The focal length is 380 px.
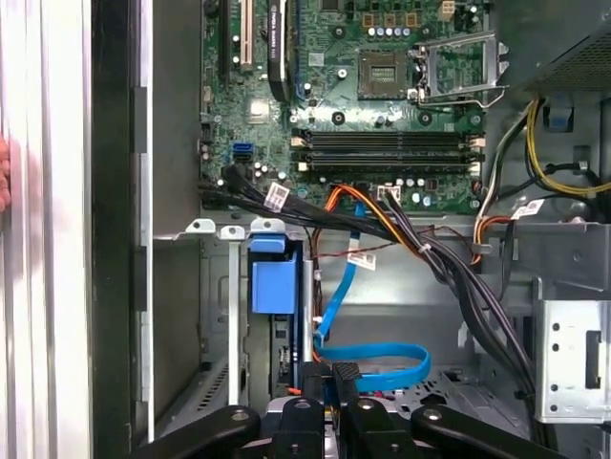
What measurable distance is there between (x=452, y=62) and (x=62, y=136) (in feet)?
1.19

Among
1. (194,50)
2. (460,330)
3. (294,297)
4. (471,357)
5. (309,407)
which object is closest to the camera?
(309,407)

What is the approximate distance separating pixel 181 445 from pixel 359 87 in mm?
305

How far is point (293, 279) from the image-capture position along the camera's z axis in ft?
0.63

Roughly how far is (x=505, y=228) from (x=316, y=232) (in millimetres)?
139

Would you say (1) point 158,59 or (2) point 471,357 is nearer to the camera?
(1) point 158,59

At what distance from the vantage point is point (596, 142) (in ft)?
1.09

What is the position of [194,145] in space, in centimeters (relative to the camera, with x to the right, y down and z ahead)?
(-8.9, -7.2, 31.1)

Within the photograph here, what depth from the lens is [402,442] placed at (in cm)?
9.1

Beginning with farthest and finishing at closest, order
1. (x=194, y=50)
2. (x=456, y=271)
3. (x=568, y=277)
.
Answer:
(x=194, y=50), (x=456, y=271), (x=568, y=277)

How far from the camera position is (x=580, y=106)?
0.33 meters

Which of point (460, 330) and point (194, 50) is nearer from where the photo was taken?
point (460, 330)

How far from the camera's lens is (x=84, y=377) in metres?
0.36

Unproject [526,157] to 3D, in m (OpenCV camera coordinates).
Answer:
(0.182, -0.062, 0.306)

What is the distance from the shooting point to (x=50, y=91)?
0.36 meters

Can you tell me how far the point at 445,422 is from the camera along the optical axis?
4.13 inches

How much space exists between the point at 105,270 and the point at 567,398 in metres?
0.23

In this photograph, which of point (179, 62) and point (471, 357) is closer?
point (179, 62)

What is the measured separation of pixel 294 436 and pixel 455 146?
0.29 m

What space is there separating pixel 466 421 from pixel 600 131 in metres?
0.35

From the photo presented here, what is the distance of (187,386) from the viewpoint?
0.29 metres

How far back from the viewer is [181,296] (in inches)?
11.44

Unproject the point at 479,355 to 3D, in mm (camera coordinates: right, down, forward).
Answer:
(157, 108, 334)
